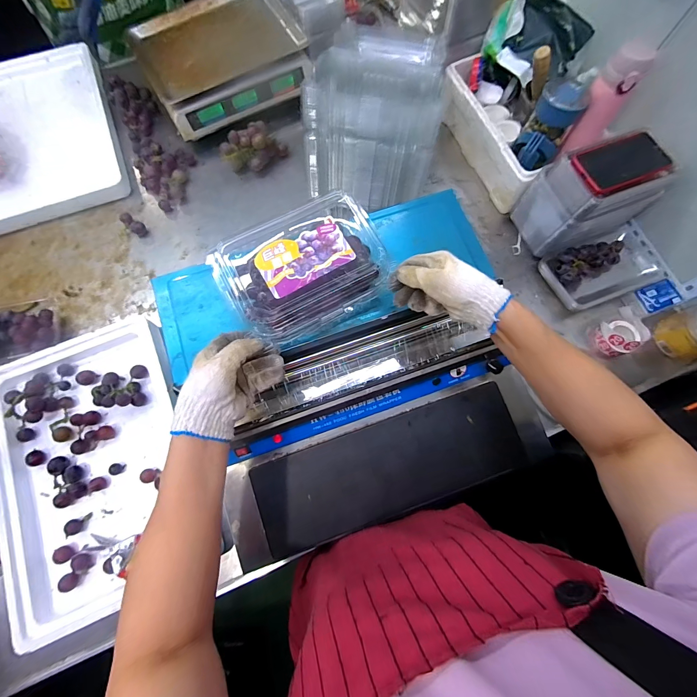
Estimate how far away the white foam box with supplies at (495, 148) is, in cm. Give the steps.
Endpoints: (448, 66), (520, 196)
Physical span: about 31.0 cm
Span in pixels = sqrt((520 - 448)^2 + (196 - 66)^2) = 149 px
Focal length: about 320 px
Distance = focal length * physical span / span in pixels = 320 * 31.0 / 149 = 66.6 cm
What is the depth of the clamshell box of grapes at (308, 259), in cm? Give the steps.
Endpoints: (232, 304), (378, 235)
Physical span: about 20.3 cm
Span in pixels = sqrt((378 - 232)^2 + (304 - 235)^2) = 161 px
Distance = focal length * physical span / span in pixels = 320 * 20.3 / 161 = 40.3 cm
